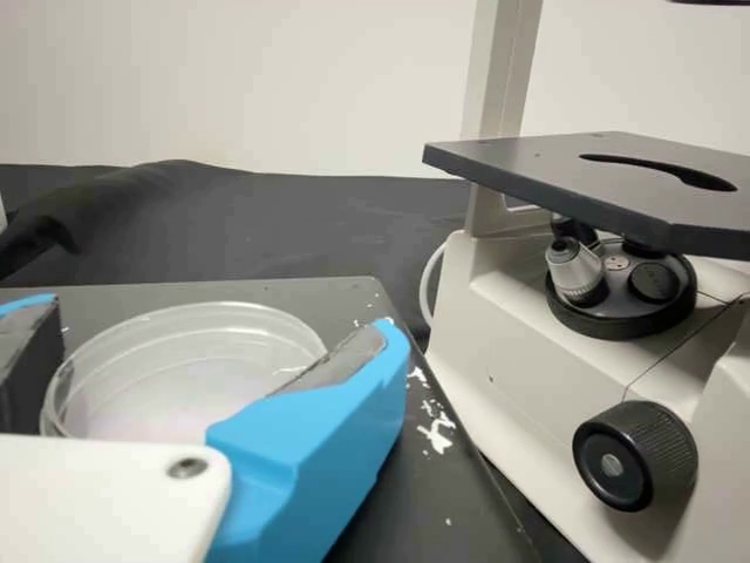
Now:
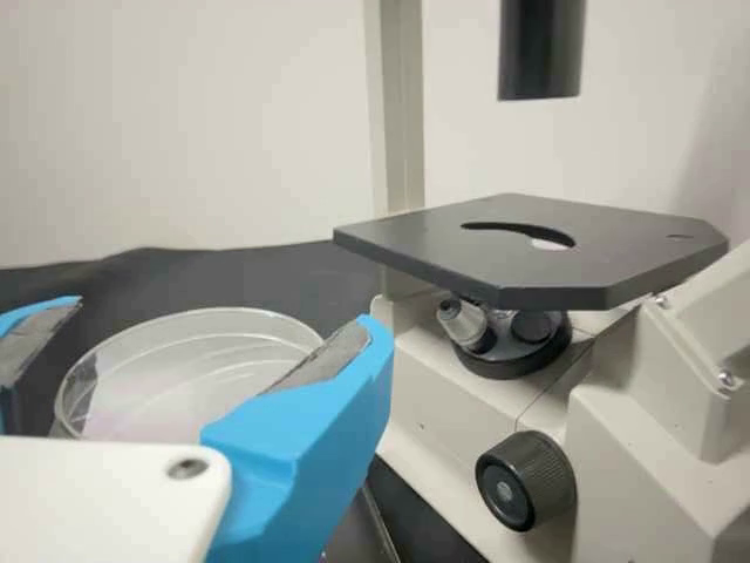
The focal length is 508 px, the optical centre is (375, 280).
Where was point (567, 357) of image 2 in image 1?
[691, 323]
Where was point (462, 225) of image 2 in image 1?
[581, 156]
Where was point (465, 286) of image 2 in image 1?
[615, 219]
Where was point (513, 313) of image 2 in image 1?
[633, 265]
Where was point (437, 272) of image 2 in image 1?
[572, 201]
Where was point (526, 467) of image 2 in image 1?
[647, 441]
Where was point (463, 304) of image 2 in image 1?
[581, 246]
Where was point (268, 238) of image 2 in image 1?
[311, 167]
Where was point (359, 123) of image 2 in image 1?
[423, 52]
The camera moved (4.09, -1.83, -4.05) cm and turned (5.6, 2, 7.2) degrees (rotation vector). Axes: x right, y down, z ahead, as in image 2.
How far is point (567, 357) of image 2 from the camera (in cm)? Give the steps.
In image 1: (691, 323)
Lens distortion: small
With the camera's turn undone = (691, 323) rotated by (-5.6, -2, -7.2) degrees = (676, 333)
Shift in x = 676 − 567 = 109 px
Pixels from centre = 676 − 375 = 301 px
Depth = (focal length × move right − pixels from centre × move ahead) ÷ shift = (508 × 4.09 − 301 × (-4.05)) ÷ 109 = (2077.72 − (-1219.05)) ÷ 109 = 3296.77 ÷ 109 = 30.2 cm
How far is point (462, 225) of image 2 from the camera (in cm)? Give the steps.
In image 1: (581, 156)
Lens distortion: small
With the camera's turn undone = (581, 156) rotated by (-5.6, -2, -7.2) degrees = (543, 186)
Shift in x = 543 − 462 = 81 px
Pixels from centre = 543 − 375 = 168 px
Depth = (focal length × move right − pixels from centre × move ahead) ÷ shift = (508 × 4.09 − 168 × (-4.05)) ÷ 81 = (2077.72 − (-680.4)) ÷ 81 = 2758.12 ÷ 81 = 34.1 cm
